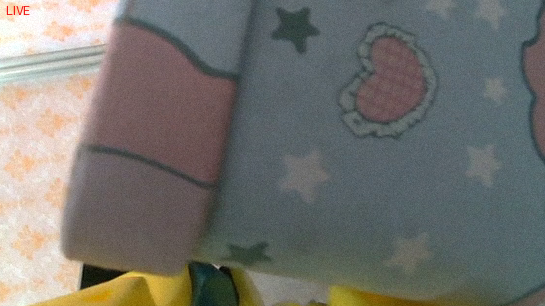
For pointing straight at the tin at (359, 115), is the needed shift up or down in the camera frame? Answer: up
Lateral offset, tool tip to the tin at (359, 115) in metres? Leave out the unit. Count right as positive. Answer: 0.017
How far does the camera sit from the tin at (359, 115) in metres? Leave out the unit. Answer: 0.054
